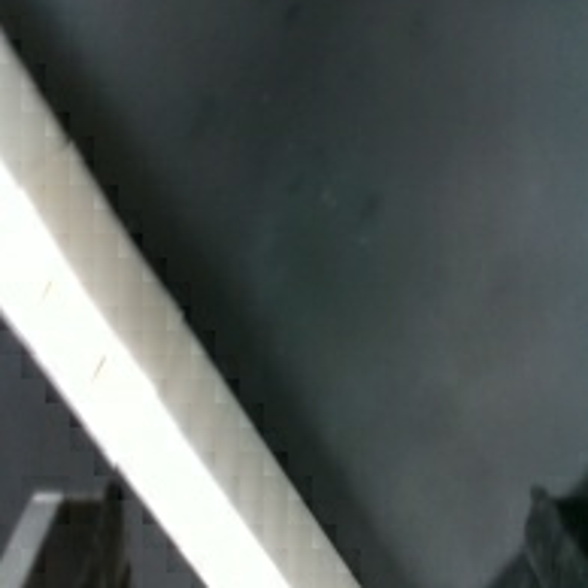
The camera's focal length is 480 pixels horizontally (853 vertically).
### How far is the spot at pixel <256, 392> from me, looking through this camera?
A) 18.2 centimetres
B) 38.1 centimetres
A

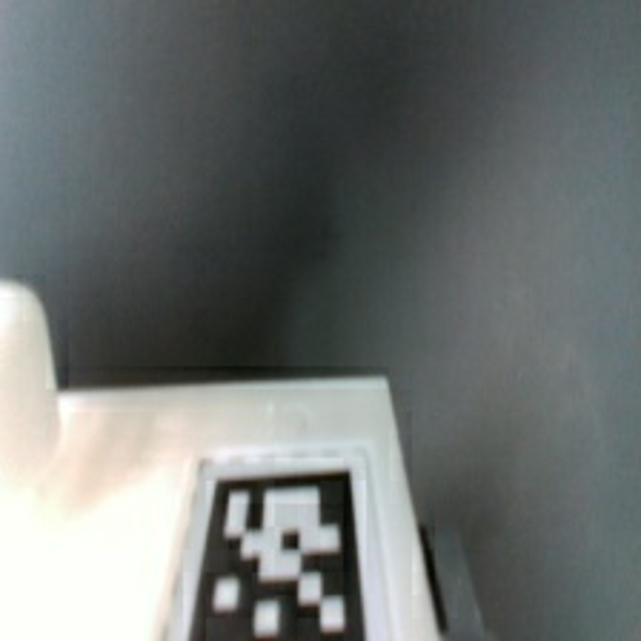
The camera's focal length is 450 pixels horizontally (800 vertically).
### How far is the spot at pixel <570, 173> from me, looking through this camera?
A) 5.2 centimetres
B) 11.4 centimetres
B

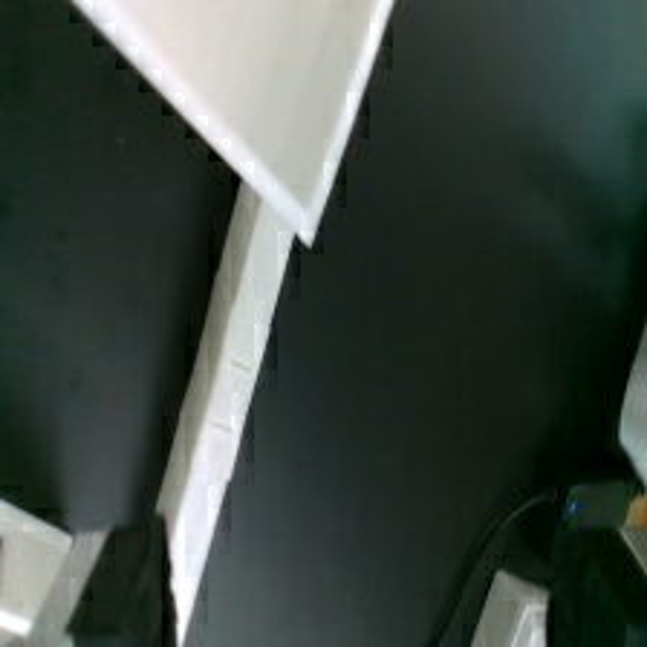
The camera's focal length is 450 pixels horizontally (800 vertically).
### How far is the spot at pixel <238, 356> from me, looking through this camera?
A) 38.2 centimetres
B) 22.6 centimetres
B

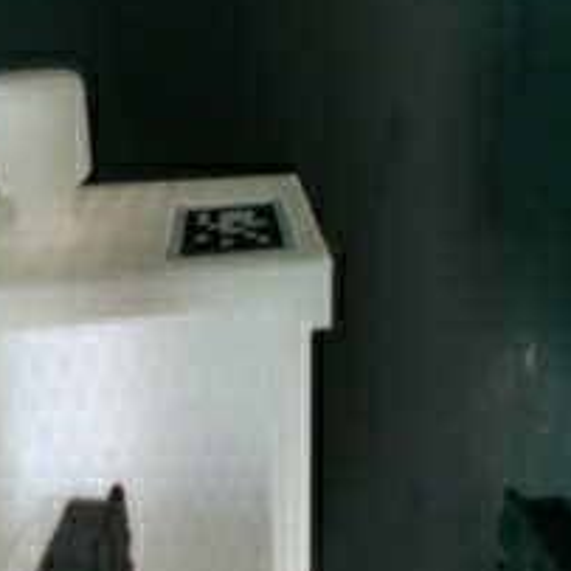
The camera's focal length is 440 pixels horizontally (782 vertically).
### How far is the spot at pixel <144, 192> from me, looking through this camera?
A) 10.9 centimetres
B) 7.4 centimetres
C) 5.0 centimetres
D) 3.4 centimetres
A

